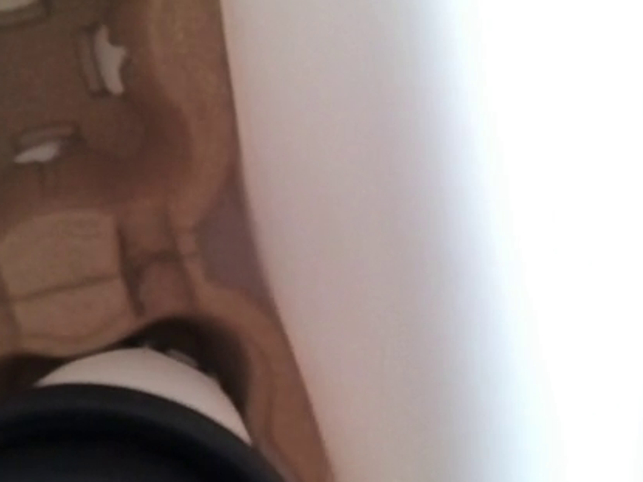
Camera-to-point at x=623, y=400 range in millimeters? 255 mm
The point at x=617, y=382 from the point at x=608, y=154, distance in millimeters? 76 mm
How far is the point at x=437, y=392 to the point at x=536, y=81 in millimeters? 103 mm
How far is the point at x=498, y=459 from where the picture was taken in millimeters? 260 mm
